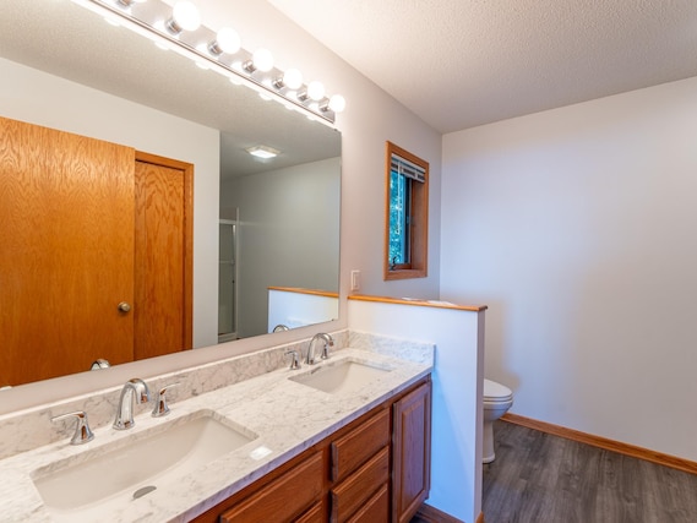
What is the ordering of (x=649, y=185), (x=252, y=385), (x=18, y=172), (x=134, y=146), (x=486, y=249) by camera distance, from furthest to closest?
(x=486, y=249), (x=649, y=185), (x=252, y=385), (x=134, y=146), (x=18, y=172)

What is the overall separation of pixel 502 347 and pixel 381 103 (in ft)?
6.94

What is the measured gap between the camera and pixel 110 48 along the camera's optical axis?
1.06 meters

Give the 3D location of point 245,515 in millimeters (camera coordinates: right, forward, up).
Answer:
(-252, 822, -620)

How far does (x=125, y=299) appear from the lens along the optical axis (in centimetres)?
111

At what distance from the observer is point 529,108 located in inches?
102

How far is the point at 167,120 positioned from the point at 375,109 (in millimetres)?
1397

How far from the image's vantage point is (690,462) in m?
2.12

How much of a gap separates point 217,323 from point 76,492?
63cm

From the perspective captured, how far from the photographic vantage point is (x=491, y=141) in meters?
2.87

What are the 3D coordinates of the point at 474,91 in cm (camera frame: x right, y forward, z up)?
(86, 231, 116)

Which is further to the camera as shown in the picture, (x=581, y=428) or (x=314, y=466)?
(x=581, y=428)

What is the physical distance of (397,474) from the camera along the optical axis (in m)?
1.42

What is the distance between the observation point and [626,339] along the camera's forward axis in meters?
2.34

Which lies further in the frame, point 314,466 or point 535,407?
point 535,407

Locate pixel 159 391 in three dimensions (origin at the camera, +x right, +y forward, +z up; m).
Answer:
(-0.62, 1.10, -0.43)

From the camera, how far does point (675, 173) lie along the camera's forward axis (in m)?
2.20

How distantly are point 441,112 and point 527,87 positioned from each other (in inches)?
23.3

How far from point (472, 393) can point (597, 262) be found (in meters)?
1.59

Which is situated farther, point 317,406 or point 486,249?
point 486,249

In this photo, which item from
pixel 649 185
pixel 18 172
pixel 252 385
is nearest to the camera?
pixel 18 172

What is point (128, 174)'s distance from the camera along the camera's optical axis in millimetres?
1095

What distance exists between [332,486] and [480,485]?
3.14 feet
